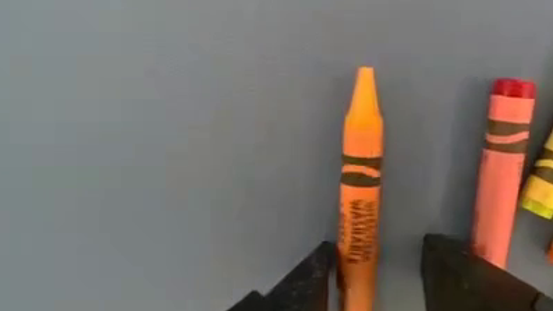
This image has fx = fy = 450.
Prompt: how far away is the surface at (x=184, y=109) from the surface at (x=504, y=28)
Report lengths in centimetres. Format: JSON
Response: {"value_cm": 7.4}

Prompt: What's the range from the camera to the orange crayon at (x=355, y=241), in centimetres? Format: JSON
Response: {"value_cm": 9.9}

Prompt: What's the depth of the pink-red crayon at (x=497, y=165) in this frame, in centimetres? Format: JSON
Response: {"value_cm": 9.5}

